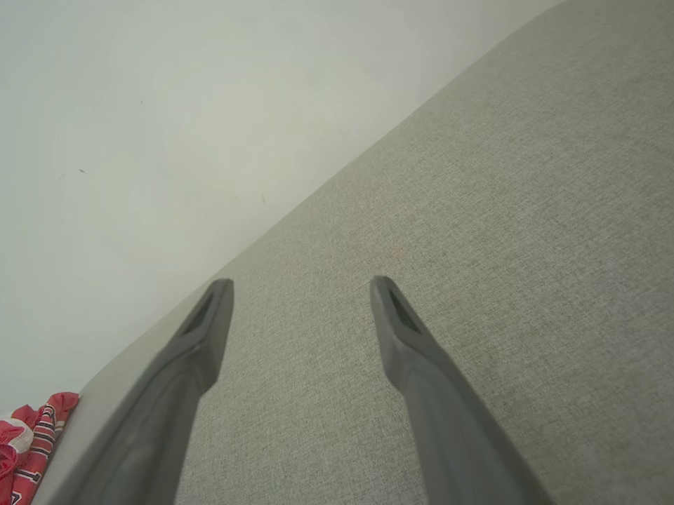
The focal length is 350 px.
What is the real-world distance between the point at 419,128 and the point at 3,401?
1178 mm

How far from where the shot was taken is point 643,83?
0.743ft

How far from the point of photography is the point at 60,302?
0.69 metres

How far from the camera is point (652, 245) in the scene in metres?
0.16

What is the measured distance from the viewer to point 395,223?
283 millimetres

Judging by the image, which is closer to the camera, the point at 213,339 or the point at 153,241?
the point at 213,339

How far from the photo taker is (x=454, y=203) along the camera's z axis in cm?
25.6

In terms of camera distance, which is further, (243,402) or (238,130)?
(238,130)

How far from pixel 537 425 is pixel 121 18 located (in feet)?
2.17

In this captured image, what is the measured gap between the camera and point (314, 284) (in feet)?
0.97

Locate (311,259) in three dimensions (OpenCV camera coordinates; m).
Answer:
(-0.025, 0.006, 0.330)

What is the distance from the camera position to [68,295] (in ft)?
2.23

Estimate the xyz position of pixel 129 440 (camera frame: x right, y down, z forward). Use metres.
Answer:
(-0.037, 0.034, 0.056)

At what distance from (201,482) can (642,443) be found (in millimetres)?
258

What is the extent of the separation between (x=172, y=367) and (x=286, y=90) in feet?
1.82

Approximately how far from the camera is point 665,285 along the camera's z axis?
14.7 centimetres

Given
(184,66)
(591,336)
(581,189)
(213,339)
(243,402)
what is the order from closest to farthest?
1. (213,339)
2. (591,336)
3. (581,189)
4. (243,402)
5. (184,66)

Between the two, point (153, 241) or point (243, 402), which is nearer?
point (243, 402)

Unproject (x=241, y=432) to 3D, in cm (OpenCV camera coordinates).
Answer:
(-7.0, 13.2, 23.8)

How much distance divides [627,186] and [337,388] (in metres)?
0.20

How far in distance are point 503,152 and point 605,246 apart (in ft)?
0.37

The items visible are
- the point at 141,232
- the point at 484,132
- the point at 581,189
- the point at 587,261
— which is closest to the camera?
the point at 587,261

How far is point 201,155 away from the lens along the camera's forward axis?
1.915 feet
